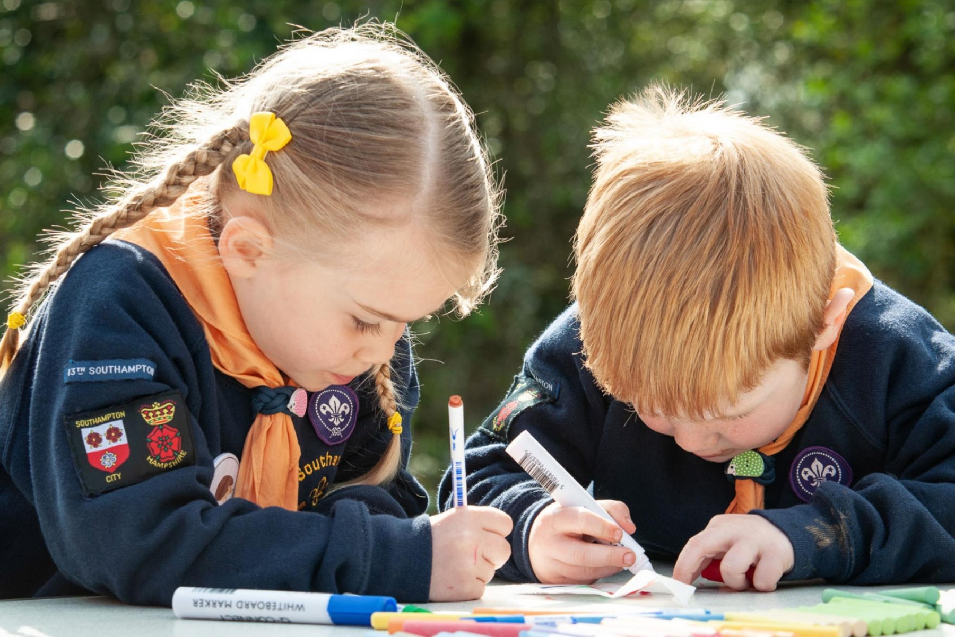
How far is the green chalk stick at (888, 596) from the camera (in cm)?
150.5
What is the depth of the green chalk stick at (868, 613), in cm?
144.1
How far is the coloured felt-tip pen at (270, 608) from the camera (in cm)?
144.8
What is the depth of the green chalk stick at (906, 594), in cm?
149.3
